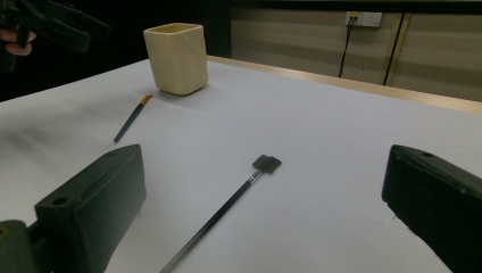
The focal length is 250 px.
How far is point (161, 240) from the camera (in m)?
0.205
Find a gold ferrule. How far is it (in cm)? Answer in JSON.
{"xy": [146, 99], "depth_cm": 43.6}
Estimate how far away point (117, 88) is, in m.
0.505
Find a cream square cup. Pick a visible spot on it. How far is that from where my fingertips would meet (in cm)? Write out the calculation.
Where the fingertips would meet: at (259, 150), depth ≈ 11.2 cm
Cream square cup: at (176, 56), depth ≈ 40.6 cm
Ahead = object depth − fingertip depth = 40.6 − 11.2 = 29.4 cm
Right of the fingertips ≈ -11.3 cm
Down from the fingertips ≈ -13.8 cm
Straight-line distance = √(ahead² + right² + down²) = √(29.4² + (-11.3)² + (-13.8)²) = 34.4 cm
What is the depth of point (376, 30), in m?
1.277
